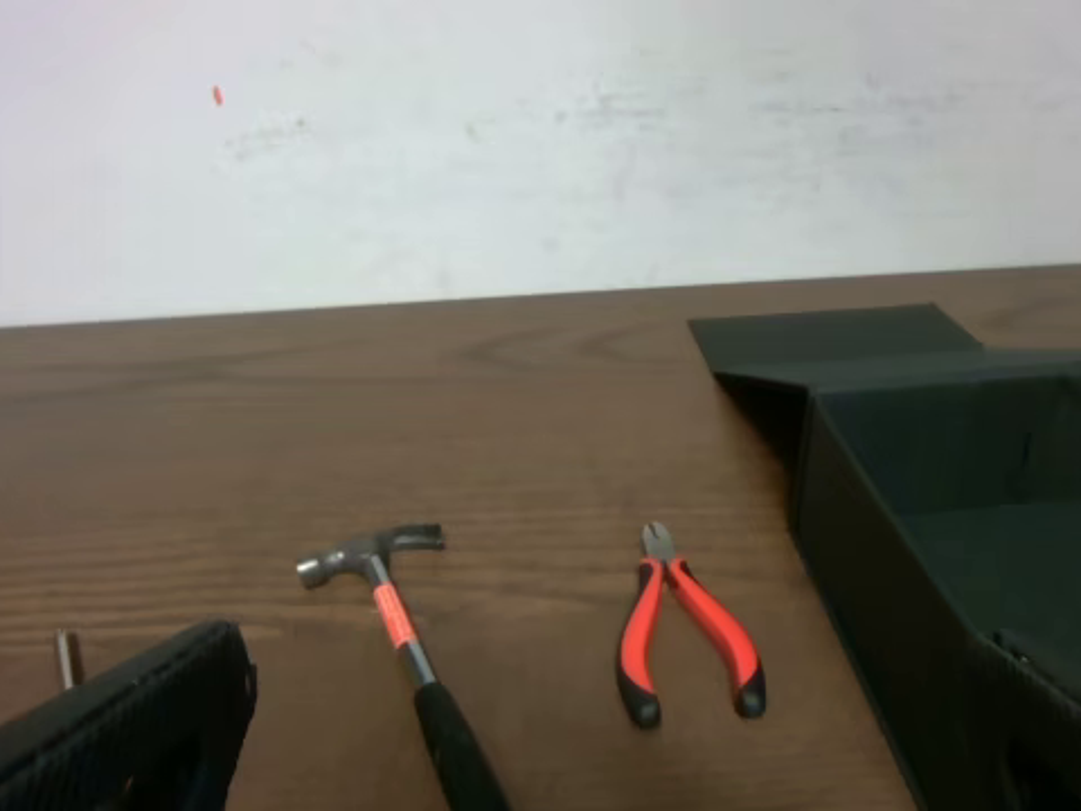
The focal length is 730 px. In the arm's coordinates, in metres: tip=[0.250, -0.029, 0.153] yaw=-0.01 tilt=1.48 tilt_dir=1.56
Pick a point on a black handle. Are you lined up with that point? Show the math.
Black handle: pixel (460, 764)
Where the gripper would land if lowered vertically: below the picture
Error right in the picture ≈ -0.053 m
Error up in the picture ≈ 0.087 m
Picture right, in the arm's axes = (cos(yaw), sin(yaw)) = (cos(-0.01), sin(-0.01)) = (1.000, -0.010)
Picture up, in the arm's axes = (-sin(yaw), cos(yaw)) = (0.010, 1.000)
Move = error right * picture right + error up * picture up = -0.053 * (1.000, -0.010) + 0.087 * (0.010, 1.000) = (-0.052, 0.088) m
Goal = tip + move = (0.250, -0.029) + (-0.052, 0.088) = (0.198, 0.059) m
Length of the move = sqrt((-0.052)^2 + 0.088^2) = 0.102 m
Lined up (within 0.02 m)? 0.102 >= 0.02, so no
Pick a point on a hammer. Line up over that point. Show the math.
Hammer: pixel (361, 555)
Where the gripper would land if lowered vertically: below the picture
Error right in the picture ≈ -0.118 m
Error up in the picture ≈ 0.194 m
Picture right, in the arm's axes = (cos(yaw), sin(yaw)) = (cos(-0.01), sin(-0.01)) = (1.000, -0.010)
Picture up, in the arm's axes = (-sin(yaw), cos(yaw)) = (0.010, 1.000)
Move = error right * picture right + error up * picture up = -0.118 * (1.000, -0.010) + 0.194 * (0.010, 1.000) = (-0.116, 0.195) m
Goal = tip + move = (0.250, -0.029) + (-0.116, 0.195) = (0.134, 0.166) m
Length of the move = sqrt((-0.116)^2 + 0.195^2) = 0.227 m
Lined up to begin with (within 0.02 m)? 0.227 >= 0.02, so no
